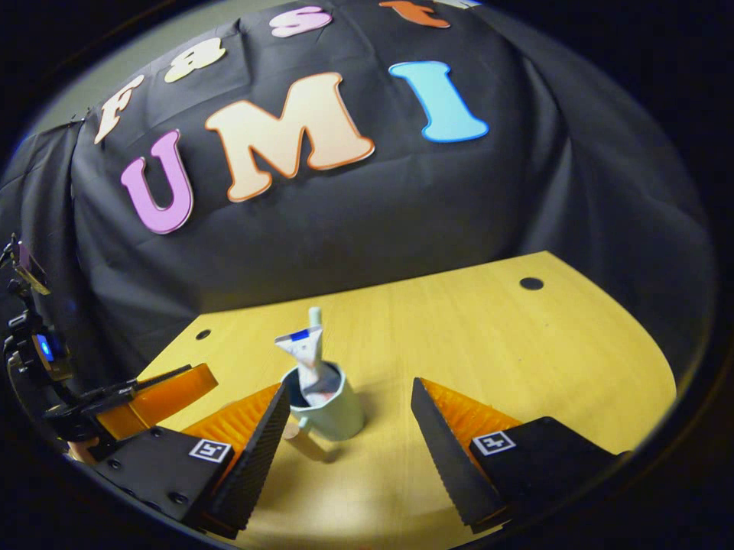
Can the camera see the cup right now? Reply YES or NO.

YES.

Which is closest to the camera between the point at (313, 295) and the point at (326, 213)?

point at (326, 213)

